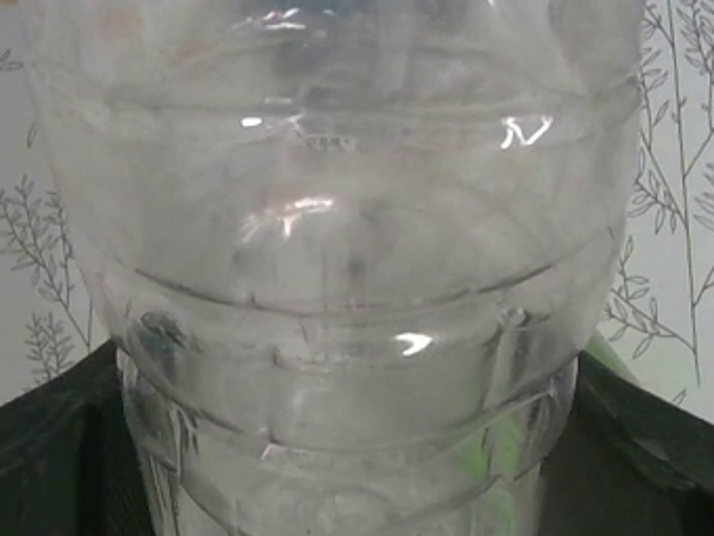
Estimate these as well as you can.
Operator: Let me know the depth of pixel (13, 459).
Robot: 84 mm
Operator: Pixel (537, 3) to pixel (568, 191), how far?
Robot: 69 mm
Operator: In three-dimensional space, how far apart are pixel (281, 141) and pixel (158, 344)?
Robot: 175 mm
Operator: Could you estimate how far pixel (568, 191) is from the camera?
Robot: 288 mm
Operator: How far would I have to move to get from pixel (384, 9) to pixel (13, 459) in a straight line?
Robot: 238 mm
Operator: what is distance of pixel (384, 9) to the camera
Robot: 288 mm
Operator: Range to pixel (158, 344)?
Robot: 128 mm
